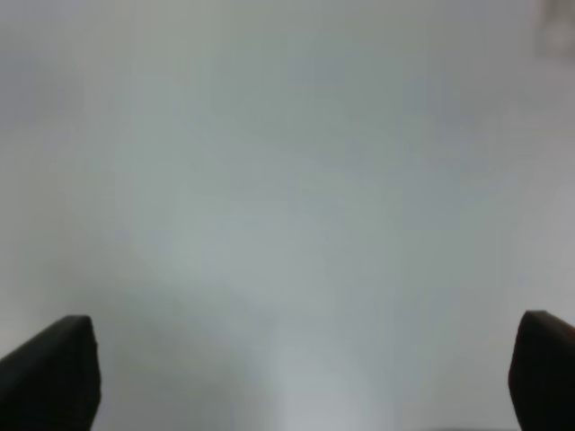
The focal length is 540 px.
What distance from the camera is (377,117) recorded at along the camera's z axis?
0.937ft

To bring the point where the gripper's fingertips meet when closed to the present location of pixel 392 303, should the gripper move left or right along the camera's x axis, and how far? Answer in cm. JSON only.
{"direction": "right", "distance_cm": 5.4}

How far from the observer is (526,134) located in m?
0.296

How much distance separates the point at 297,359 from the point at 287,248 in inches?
2.67

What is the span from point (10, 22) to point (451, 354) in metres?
0.292

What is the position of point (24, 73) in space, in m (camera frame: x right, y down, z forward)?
(-0.128, -0.070, 0.263)

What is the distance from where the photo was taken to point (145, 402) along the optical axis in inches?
12.52

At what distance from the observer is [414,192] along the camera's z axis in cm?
29.7

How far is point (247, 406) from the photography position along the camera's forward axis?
32.6 centimetres

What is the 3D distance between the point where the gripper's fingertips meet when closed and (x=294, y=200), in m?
0.172

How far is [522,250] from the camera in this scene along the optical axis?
31.3 centimetres

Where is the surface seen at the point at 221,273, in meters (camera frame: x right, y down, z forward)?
(-0.039, 0.030, 0.297)

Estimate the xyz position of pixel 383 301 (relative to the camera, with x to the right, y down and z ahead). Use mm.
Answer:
(52, 47, 312)

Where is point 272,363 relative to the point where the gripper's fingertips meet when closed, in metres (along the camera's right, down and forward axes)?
(-0.015, 0.053, 0.190)

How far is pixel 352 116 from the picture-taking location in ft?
0.932

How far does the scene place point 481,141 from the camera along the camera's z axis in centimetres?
29.4

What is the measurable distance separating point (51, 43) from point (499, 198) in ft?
0.801

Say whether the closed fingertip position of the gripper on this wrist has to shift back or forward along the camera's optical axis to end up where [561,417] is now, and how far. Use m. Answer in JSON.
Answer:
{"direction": "back", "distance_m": 0.026}

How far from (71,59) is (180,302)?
0.442 ft

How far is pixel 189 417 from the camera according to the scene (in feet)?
1.063

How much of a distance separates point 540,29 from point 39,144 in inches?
10.26

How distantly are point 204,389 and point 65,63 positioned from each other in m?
0.191
